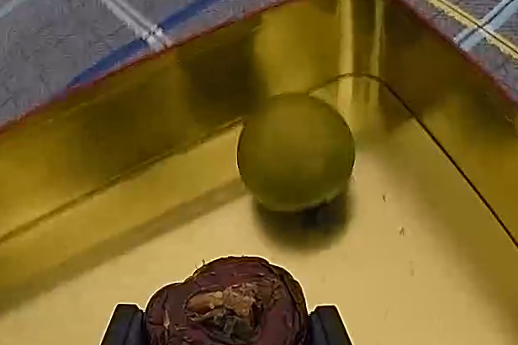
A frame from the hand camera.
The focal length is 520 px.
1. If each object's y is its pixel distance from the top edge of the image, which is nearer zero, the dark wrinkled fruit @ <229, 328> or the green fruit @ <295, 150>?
the green fruit
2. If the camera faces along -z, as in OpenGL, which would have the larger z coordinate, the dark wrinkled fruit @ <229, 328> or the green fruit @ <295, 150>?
the dark wrinkled fruit
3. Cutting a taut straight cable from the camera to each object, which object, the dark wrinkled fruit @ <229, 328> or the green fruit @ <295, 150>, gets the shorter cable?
the dark wrinkled fruit
